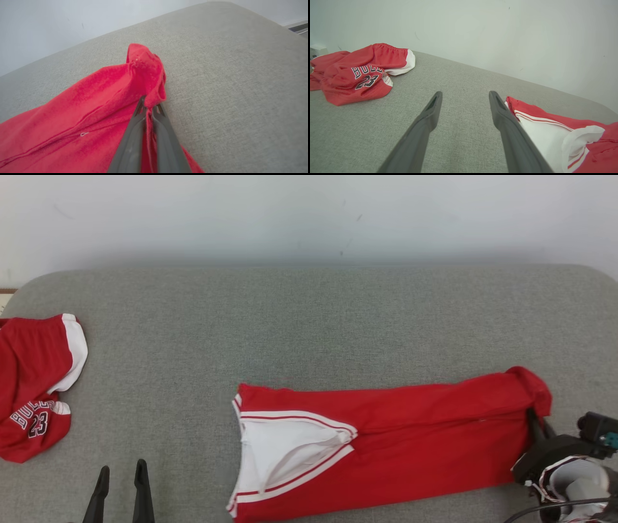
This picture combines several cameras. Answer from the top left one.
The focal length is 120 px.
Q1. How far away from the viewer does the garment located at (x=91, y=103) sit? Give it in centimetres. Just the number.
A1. 13.1

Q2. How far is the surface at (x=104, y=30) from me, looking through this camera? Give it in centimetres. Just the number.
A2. 43.7

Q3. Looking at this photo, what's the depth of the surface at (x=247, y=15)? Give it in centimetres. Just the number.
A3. 22.3

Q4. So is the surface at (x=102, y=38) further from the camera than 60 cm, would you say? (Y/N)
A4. N

